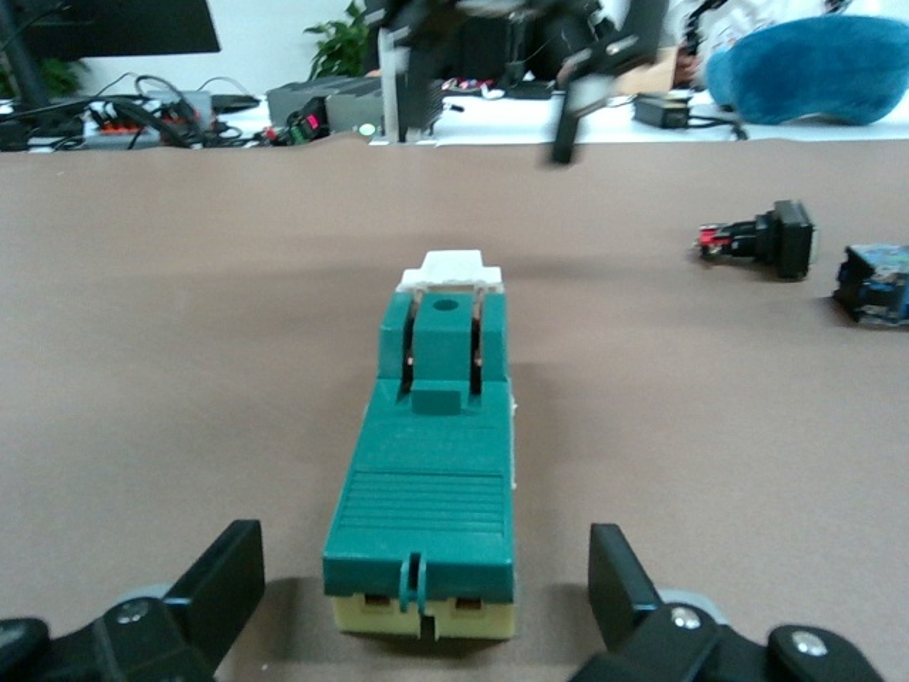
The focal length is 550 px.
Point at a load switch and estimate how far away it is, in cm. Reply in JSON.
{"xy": [426, 498], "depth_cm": 13.6}
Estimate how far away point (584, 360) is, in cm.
24.8
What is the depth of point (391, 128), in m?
0.657
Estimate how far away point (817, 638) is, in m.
0.095
